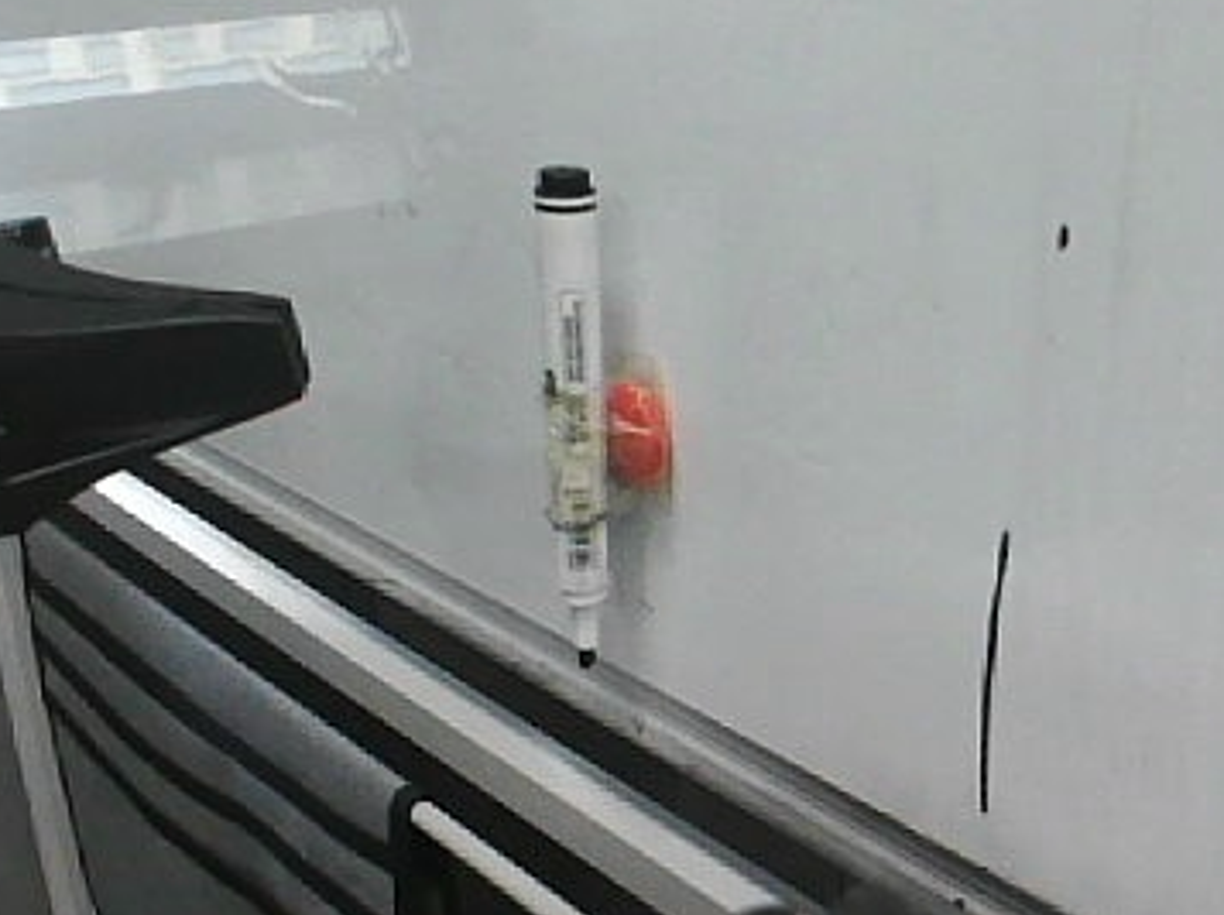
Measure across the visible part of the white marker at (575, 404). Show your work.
Actual size ≈ 13.5 cm
Endpoints: (565, 168), (586, 665)
Size in pixels = sqrt((586 - 565)^2 + (665 - 168)^2) = 497 px
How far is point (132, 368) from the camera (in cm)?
35.1
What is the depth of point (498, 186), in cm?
46.3
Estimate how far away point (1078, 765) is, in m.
0.356
